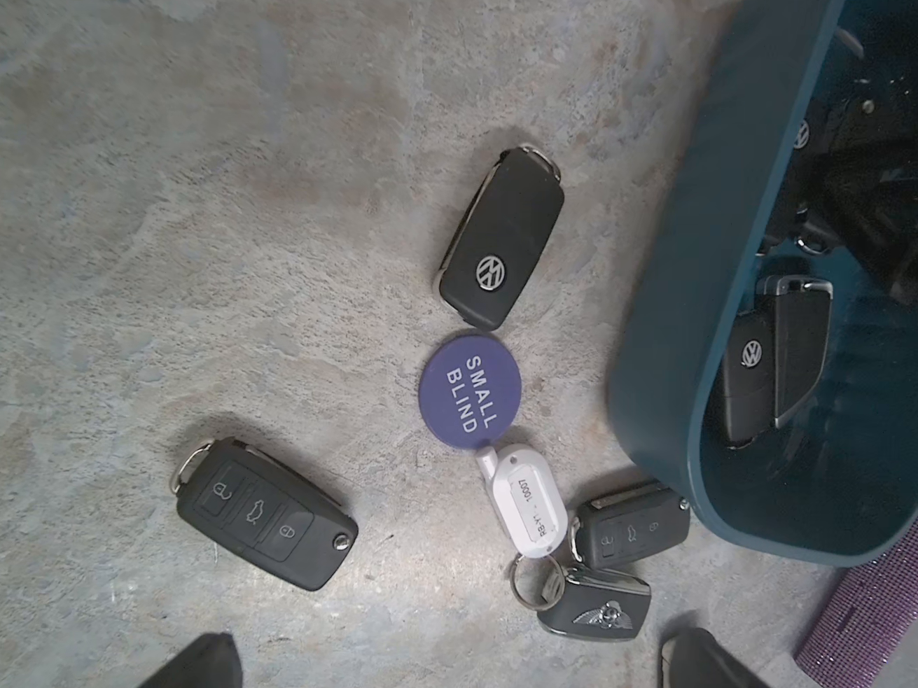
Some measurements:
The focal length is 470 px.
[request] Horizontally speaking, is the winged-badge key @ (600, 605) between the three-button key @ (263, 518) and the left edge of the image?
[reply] no
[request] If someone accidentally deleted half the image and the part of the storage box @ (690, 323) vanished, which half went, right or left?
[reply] right
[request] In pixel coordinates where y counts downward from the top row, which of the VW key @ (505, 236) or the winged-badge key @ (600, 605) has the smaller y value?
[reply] the VW key
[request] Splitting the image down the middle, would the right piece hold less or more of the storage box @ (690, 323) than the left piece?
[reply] more
